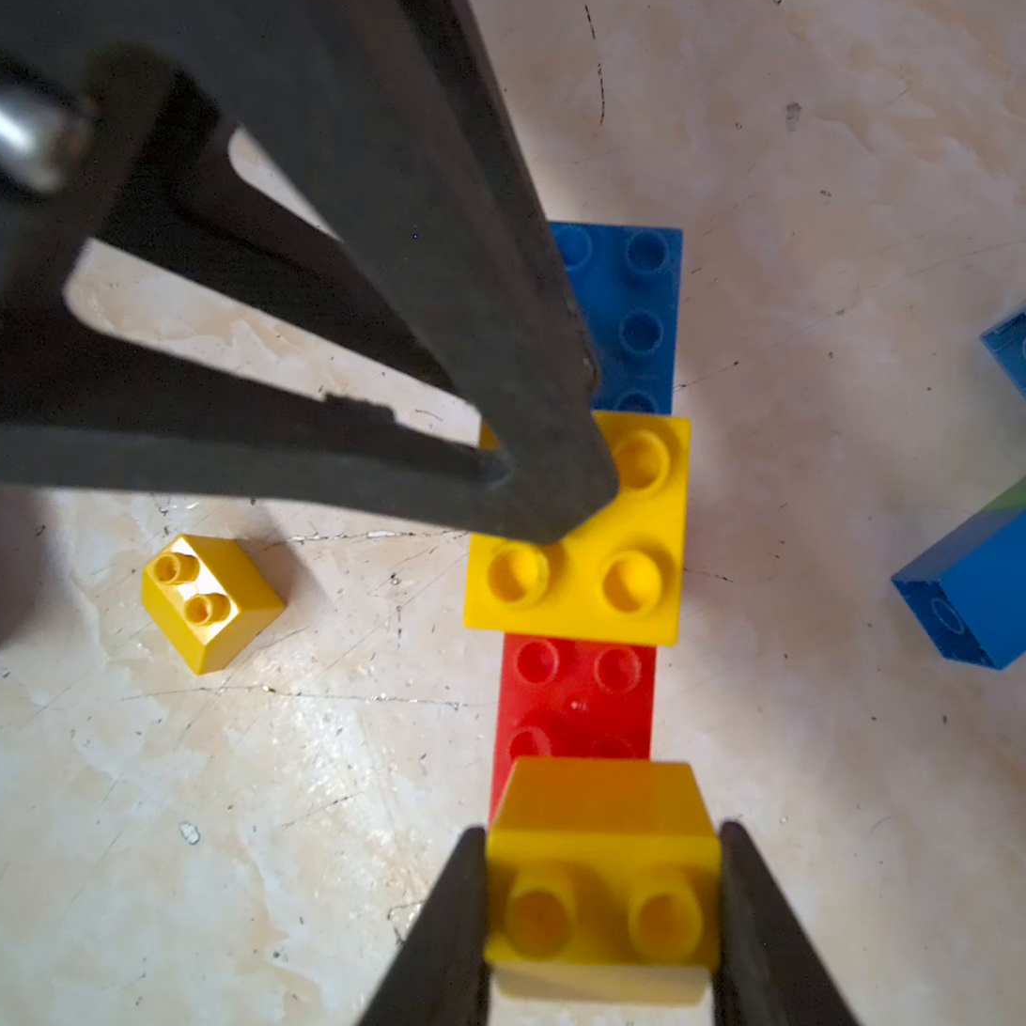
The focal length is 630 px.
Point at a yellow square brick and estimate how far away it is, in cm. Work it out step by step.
Location: (603, 841)
Endpoints: (488, 877), (718, 882)
Apparent span = √((718 - 488)² + (882 - 877)²) = 230 px
True span ≈ 3.1 cm
Depth = focal length · true span / apparent span = 630 · 3.1 / 230 = 8.5 cm
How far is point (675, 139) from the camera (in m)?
0.242
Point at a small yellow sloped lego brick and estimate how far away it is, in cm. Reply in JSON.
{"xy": [209, 598], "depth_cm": 19.4}
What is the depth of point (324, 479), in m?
0.074
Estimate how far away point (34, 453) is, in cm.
6.0
